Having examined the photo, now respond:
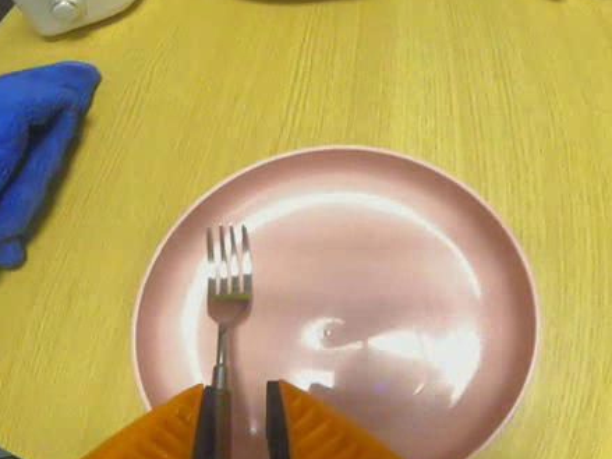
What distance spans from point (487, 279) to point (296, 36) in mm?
248

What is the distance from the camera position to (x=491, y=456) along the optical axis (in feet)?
0.630

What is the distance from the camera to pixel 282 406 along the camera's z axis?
0.430 feet

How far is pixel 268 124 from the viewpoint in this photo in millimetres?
290

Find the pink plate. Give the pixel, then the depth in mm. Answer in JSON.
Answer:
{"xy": [402, 250], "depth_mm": 239}

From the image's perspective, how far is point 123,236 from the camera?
26.4 centimetres

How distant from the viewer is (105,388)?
0.736 feet

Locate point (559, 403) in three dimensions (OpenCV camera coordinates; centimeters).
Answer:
(14.1, 10.9, 19.7)

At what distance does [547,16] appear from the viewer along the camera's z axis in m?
0.304

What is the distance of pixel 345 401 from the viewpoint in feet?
0.695

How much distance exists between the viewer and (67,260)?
10.25 inches

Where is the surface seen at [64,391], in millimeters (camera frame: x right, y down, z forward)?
(-140, 115, 224)

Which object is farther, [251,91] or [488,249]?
[251,91]

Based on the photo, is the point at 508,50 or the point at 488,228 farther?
the point at 508,50

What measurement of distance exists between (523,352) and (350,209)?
5.11 inches

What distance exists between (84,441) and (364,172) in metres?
0.242

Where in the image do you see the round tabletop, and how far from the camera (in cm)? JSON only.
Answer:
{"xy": [318, 69], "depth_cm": 30.7}

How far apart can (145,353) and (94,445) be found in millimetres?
84
